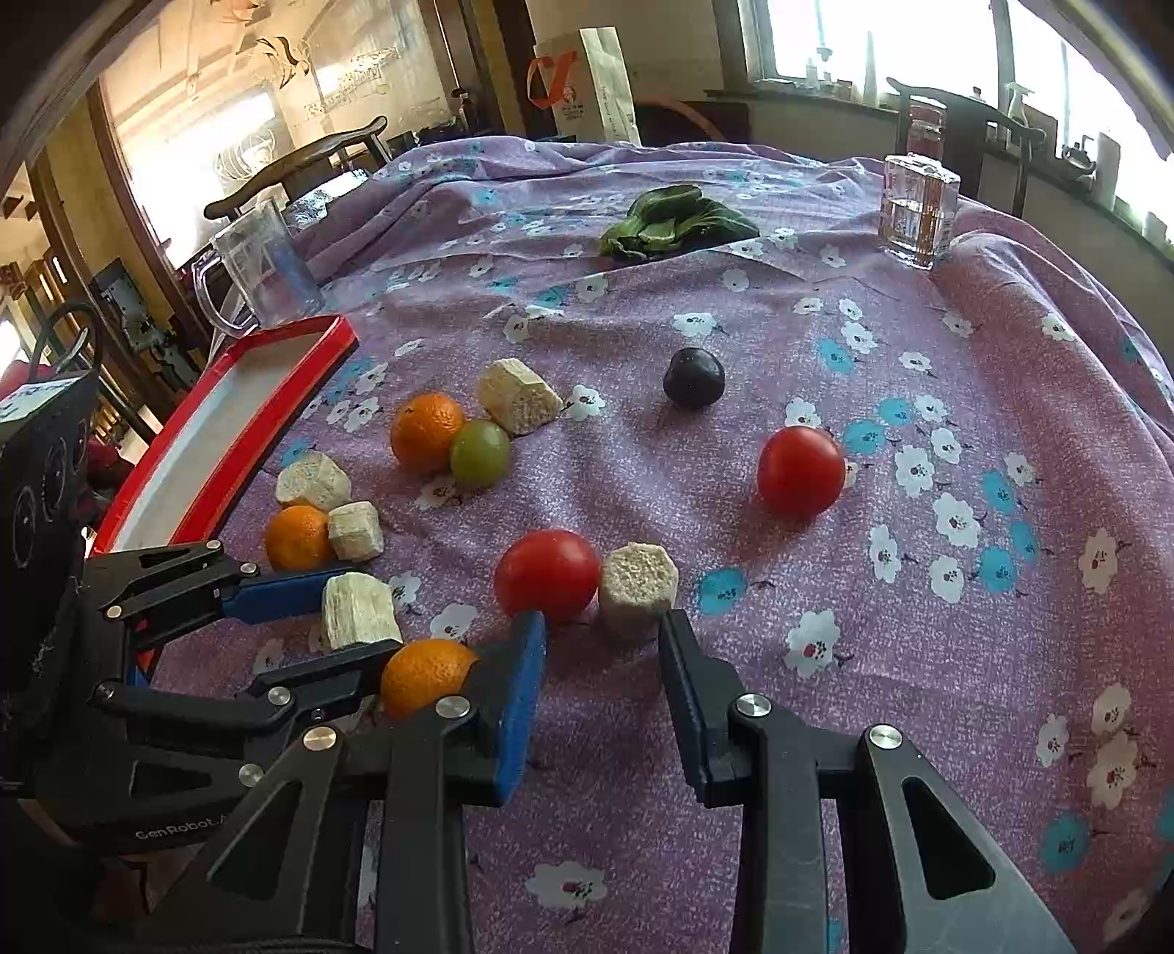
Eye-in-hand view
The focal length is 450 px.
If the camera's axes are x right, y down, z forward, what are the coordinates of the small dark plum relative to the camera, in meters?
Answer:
(0.041, -0.053, 0.183)
